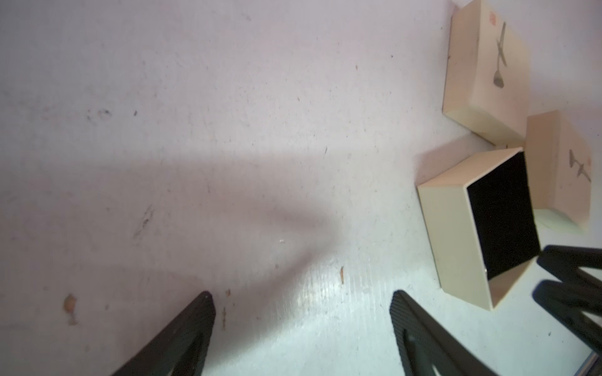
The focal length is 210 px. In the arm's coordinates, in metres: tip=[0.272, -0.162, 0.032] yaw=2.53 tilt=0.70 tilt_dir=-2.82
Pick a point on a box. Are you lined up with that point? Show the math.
Box: at (467, 227)
Spot straight below the gripper: (285, 287)
Offset right in the image ~ 0.113 m
Offset up in the image ~ 0.027 m
Image right, in the arm's axes = (cos(yaw), sin(yaw)) = (cos(2.53), sin(2.53)) = (-0.819, 0.574)
Image up, in the arm's axes = (-sin(yaw), cos(yaw)) = (-0.574, -0.819)
Move = offset right * image right + offset up * image up = 0.113 * (-0.819, 0.574) + 0.027 * (-0.574, -0.819) = (-0.108, 0.043) m
Target = tip + move = (0.272, -0.162) + (-0.108, 0.043) = (0.164, -0.119) m
Length of the move = sqrt((-0.108)**2 + 0.043**2) = 0.116 m
Lined up (within 0.02 m)? 0.116 >= 0.02, so no
